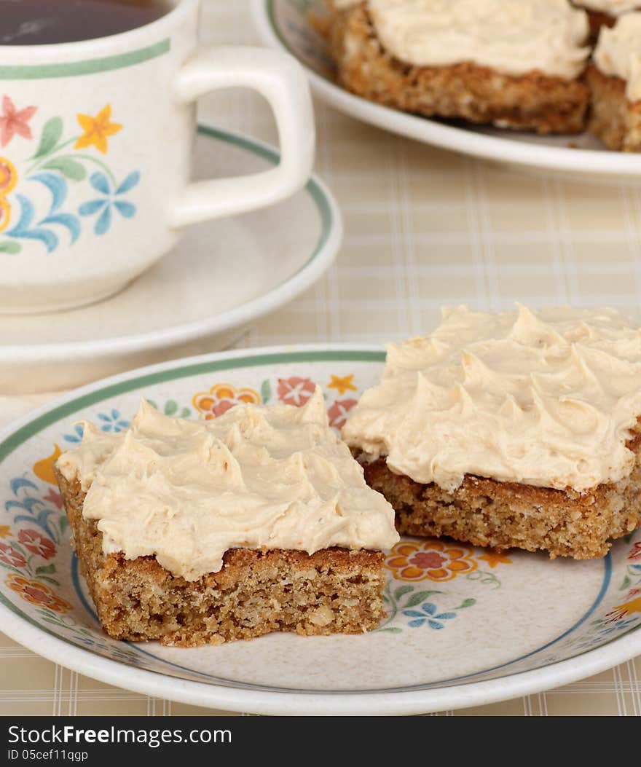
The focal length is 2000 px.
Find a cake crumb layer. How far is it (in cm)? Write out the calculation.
Pixel: (226, 590)
Endpoints: (86, 578), (382, 604)
Span in the image = √((382 - 86)² + (604 - 578)²) = 297 px
Real span ≈ 5.9 cm
Distance = focal length × real span / span in the image = 2000 × 5.9 / 297 = 39.7 cm
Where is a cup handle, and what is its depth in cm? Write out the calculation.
Pixel: (288, 118)
Endpoints: (234, 213), (264, 49)
Span in the image = √((264 - 234)² + (213 - 49)²) = 167 px
Real span ≈ 4.0 cm
Distance = focal length × real span / span in the image = 2000 × 4.0 / 167 = 47.9 cm
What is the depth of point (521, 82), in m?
0.57
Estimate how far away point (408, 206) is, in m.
0.58
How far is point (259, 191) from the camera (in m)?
0.49
